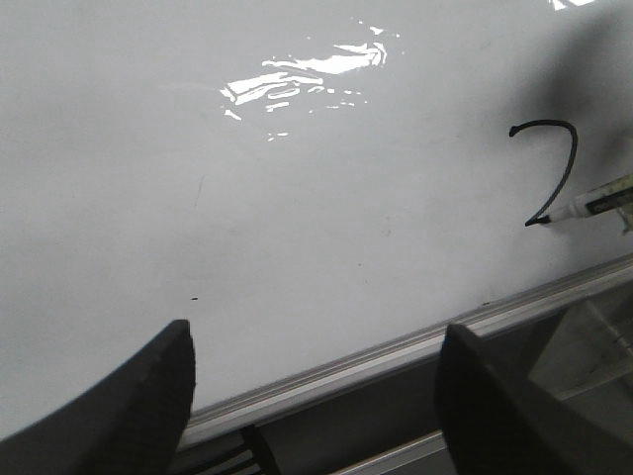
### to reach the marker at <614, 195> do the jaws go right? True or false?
true

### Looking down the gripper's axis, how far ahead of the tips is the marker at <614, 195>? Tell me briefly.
The along-axis distance from the fingertips to the marker at <614, 195> works out to 0.172 metres.

